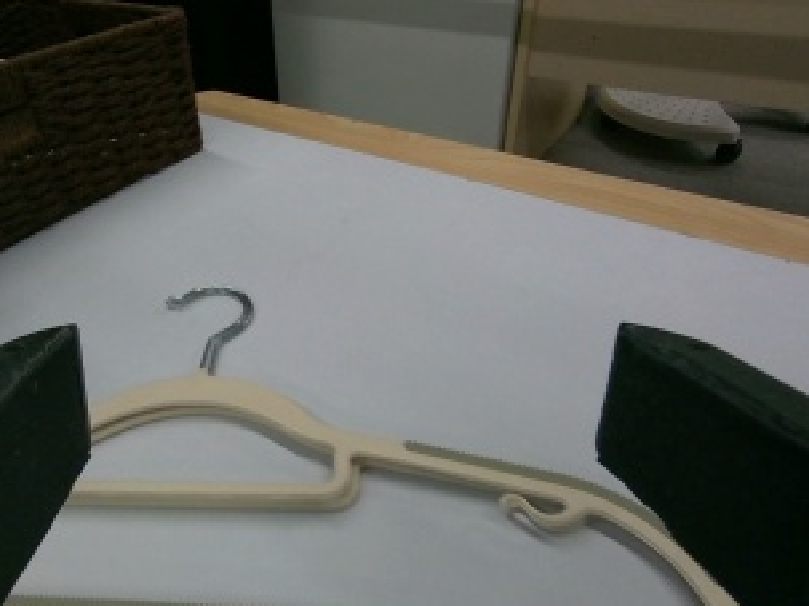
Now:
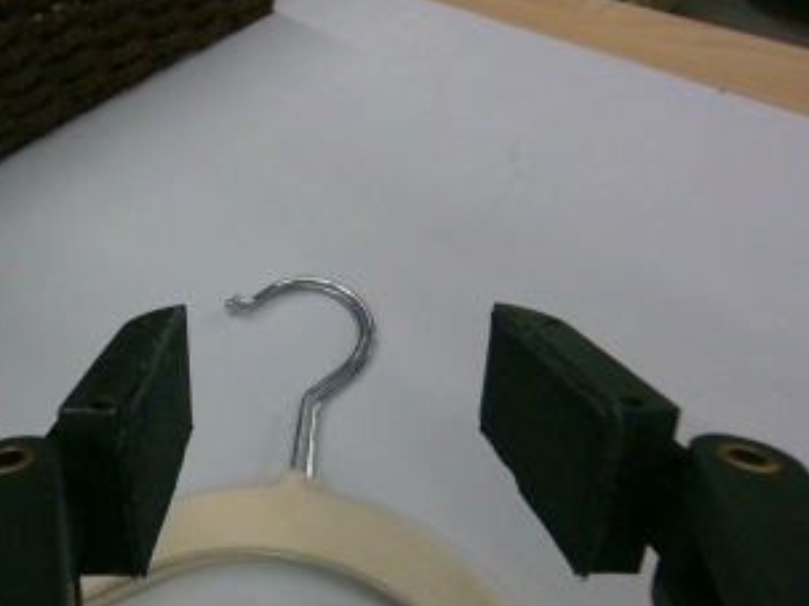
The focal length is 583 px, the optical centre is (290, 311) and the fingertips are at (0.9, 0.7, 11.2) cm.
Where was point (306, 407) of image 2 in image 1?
[210, 343]
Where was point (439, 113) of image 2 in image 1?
[302, 200]
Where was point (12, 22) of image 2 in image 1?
[35, 156]
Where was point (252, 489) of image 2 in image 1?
[178, 378]
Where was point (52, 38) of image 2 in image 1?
[58, 165]
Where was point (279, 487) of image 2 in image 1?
[193, 376]
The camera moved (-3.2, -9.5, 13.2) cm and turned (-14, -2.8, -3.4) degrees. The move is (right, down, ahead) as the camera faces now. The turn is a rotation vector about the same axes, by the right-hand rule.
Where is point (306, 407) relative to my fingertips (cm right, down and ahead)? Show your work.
In image 1: (210, 343)
Lens distortion: small
With the camera's turn undone = (210, 343) rotated by (14, 2.8, 3.4) degrees = (240, 195)
Shift in y = 195 - 407 = -212 px
Pixels from centre = 195 - 311 = -116 px
Depth = (focal length * move down - pixels from centre * move ahead) / shift = (583 * (-9.5) - (-116) * 13.2) / (-212) = (-5538.5 - (-1531.2)) / (-212) = -4007.3 / (-212) = 18.9 cm
Right of the camera = (x - centre x) * depth / focal length = (306 - 290) * 18.9 / 583 = 0.5 cm
Down from the camera = (y - centre y) * depth / focal length = (407 - 311) * 18.9 / 583 = 3.1 cm
From the fingertips = (right, down, depth) - fingertips = (0.5, 3.1, 18.9) - (0.9, 0.7, 11.2) = (-0.4, 2.4, 7.7) cm
Between the fingers? no
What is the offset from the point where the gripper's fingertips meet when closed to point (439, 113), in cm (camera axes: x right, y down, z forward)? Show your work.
In image 1: (302, 200)
Lens distortion: small
With the camera's turn undone = (302, 200) rotated by (14, 2.8, 3.4) degrees = (344, 43)
Shift in x = 344 - 439 = -95 px
Pixels from centre = 344 - 290 = 54 px
Depth = (focal length * move right - pixels from centre * move ahead) / shift = (583 * (-3.2) - 54 * 13.2) / (-95) = (-1865.6 - 712.8) / (-95) = -2578.4 / (-95) = 27.1 cm
Right of the camera = (x - centre x) * depth / focal length = (439 - 290) * 27.1 / 583 = 6.9 cm
Down from the camera = (y - centre y) * depth / focal length = (113 - 311) * 27.1 / 583 = -9.2 cm
From the fingertips = (right, down, depth) - fingertips = (6.9, -9.2, 27.1) - (0.9, 0.7, 11.2) = (6.0, -9.9, 15.9) cm
Between the fingers? no
